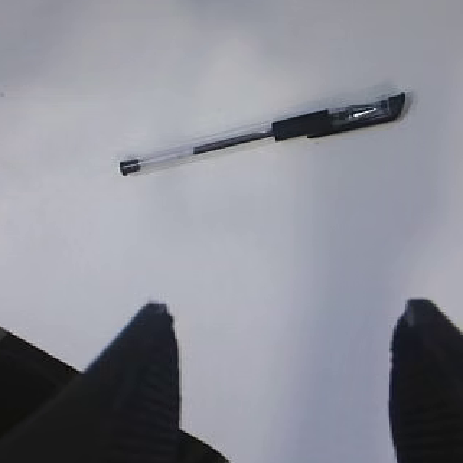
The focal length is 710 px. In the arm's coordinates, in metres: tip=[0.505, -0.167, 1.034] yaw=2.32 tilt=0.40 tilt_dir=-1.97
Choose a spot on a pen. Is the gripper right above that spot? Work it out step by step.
Pen: pixel (328, 121)
Going straight down, the gripper lands at: (351, 193)
Offset right in the picture ≈ -0.012 m
Offset up in the picture ≈ 0.036 m
Picture right, in the arm's axes = (cos(yaw), sin(yaw)) = (cos(2.32), sin(2.32)) = (-0.681, 0.732)
Picture up, in the arm's axes = (-sin(yaw), cos(yaw)) = (-0.732, -0.681)
Move = offset right · picture right + offset up · picture up = -0.012 · (-0.681, 0.732) + 0.036 · (-0.732, -0.681) = (-0.018, -0.033) m
Target = tip + move = (0.505, -0.167) + (-0.018, -0.033) = (0.487, -0.200) m
Length of the move = √((-0.018)² + (-0.033)²) = 0.038 m
Lined up (within 0.02 m)? 0.038 ≥ 0.02, so no
